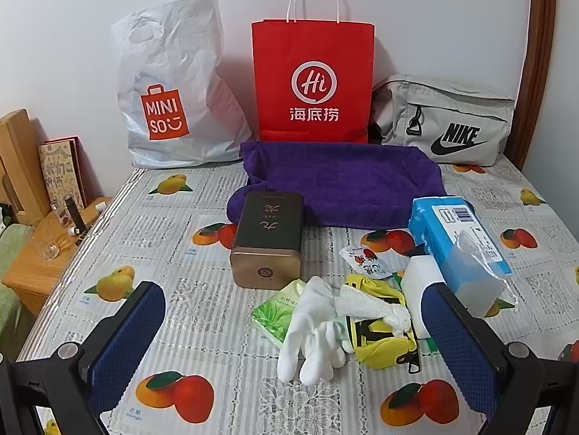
As the image shows it, is the white Miniso bag at x=174, y=89 left or right of the red paper bag at x=313, y=84?
left
Looking at this image, is the wooden bedside stand at x=45, y=264 placed to the right or the left of the red paper bag at x=313, y=84?
left
To get to the red paper bag at x=313, y=84, what vertical direction in the photo does the purple towel at x=339, y=179 need to move in?
up
Would carrying the grey Nike bag at x=443, y=125 to the yellow pouch move it farther from the camera or closer to the camera?
closer
On the screen, to get to the green tissue pack at x=277, y=311, which vertical direction does the purple towel at x=339, y=179 need to take?
down
To get the blue tissue pack at x=458, y=244 onto the yellow pouch, is the required image direction down or up?
down
